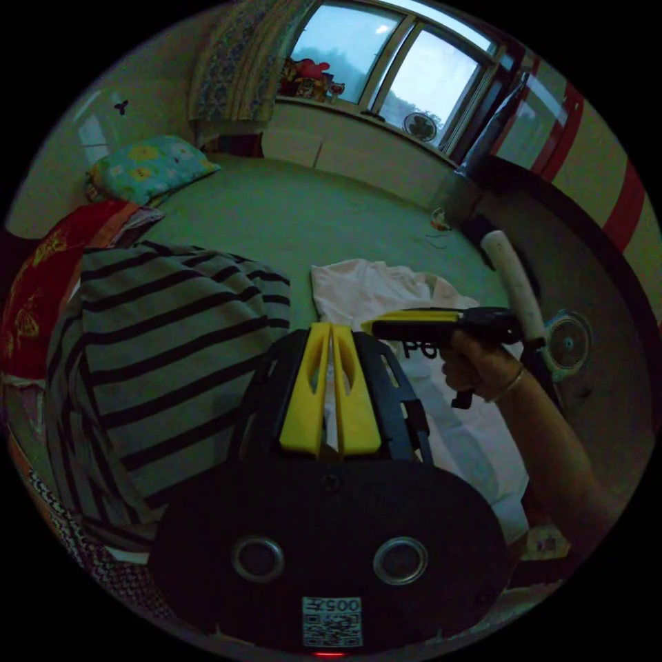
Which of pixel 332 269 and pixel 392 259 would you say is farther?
pixel 392 259

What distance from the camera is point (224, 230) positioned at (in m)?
0.593

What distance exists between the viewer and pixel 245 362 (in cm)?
25.8

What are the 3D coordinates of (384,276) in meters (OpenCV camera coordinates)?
(0.183, -0.218, 0.662)

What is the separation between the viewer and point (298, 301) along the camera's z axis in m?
0.507

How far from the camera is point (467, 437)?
16.95 inches

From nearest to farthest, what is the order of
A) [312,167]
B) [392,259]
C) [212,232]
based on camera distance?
[212,232] → [392,259] → [312,167]

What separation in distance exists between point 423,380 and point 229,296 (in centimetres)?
50.3

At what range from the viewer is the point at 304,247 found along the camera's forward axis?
65.0 centimetres

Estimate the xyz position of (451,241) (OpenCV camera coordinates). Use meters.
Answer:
(1.006, -0.812, 1.357)

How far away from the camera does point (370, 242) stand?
0.829m

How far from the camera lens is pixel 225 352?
0.806 ft

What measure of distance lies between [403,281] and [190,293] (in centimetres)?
65.9

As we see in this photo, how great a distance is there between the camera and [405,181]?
162.7cm

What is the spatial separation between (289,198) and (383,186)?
1417mm

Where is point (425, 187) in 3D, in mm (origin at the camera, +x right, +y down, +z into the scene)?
(1038, -1696, 1659)

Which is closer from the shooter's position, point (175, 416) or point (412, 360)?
point (175, 416)

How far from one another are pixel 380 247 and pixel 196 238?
0.775 m

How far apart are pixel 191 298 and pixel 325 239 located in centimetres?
61.9

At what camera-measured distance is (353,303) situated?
1.720ft

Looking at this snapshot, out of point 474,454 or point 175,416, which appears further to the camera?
point 474,454

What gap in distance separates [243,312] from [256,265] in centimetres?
13.1

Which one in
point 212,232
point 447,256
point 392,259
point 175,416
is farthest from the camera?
point 447,256
